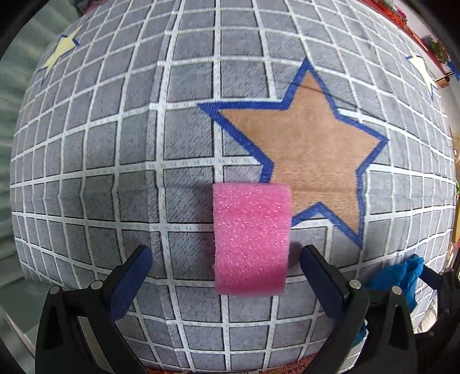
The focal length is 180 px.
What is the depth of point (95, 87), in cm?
12.6
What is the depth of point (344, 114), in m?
0.121
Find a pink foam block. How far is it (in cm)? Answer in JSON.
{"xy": [251, 238], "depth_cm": 10.7}
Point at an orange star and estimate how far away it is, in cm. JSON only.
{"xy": [310, 150], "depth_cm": 12.3}
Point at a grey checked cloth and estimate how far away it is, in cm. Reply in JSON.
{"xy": [120, 160], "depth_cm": 12.8}
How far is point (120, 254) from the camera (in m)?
0.132
